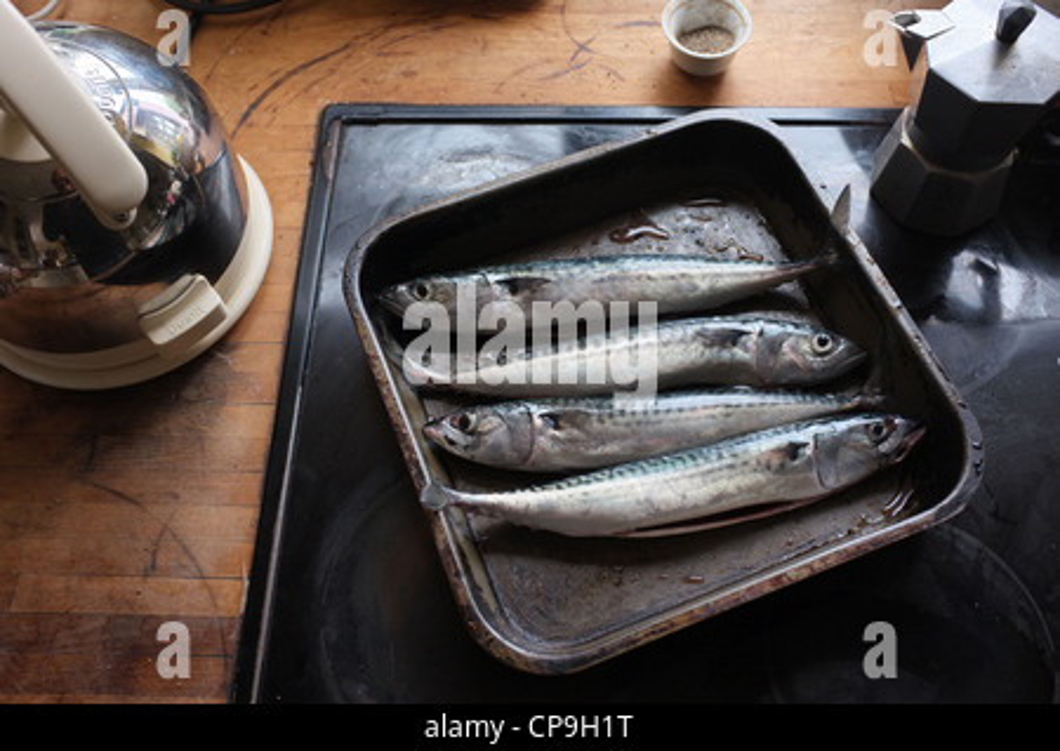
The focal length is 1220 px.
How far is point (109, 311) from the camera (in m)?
0.739
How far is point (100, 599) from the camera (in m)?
0.746
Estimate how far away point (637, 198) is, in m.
0.833
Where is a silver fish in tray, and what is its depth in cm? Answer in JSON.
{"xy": [700, 481], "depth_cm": 71.3}
